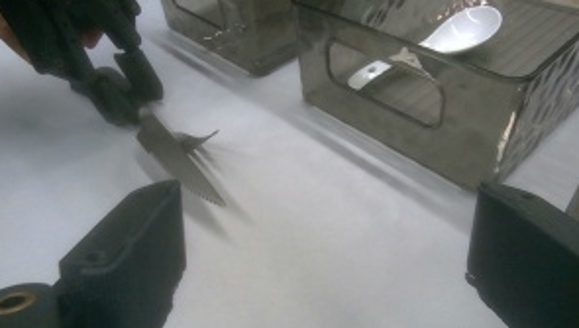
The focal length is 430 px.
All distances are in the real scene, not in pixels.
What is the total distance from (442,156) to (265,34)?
16.9cm

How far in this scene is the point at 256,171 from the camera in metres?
0.270

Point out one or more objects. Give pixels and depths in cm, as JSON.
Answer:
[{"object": "knife", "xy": [179, 162], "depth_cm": 26.1}]

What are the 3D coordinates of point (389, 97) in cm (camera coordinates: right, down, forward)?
(7.0, -4.7, 30.1)

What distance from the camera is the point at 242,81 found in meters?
0.348

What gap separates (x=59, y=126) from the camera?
326 mm

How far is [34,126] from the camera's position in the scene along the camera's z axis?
32.9cm

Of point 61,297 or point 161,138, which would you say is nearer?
point 61,297

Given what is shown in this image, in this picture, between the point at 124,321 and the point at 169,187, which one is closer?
the point at 124,321

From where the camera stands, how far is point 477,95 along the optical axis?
201 mm

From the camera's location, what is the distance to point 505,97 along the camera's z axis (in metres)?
0.193

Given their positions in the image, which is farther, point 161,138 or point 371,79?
point 371,79

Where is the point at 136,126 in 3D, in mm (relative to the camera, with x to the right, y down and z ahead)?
(-114, -28, 317)

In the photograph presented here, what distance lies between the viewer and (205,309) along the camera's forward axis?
0.665ft

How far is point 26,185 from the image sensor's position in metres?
0.280

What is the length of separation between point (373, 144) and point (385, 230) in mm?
70

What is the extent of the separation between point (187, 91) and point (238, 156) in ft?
0.314

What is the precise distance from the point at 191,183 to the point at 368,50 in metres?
0.125
